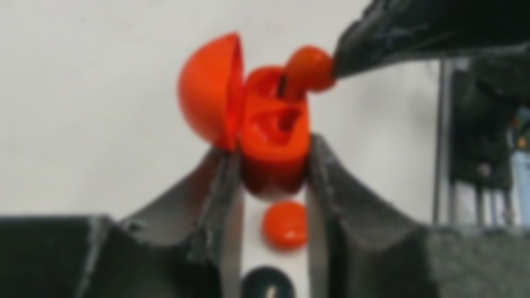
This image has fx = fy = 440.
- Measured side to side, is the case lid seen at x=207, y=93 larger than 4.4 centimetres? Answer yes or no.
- No.
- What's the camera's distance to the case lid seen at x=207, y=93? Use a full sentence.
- The case lid seen at x=207, y=93 has a depth from the camera of 11.8 centimetres.
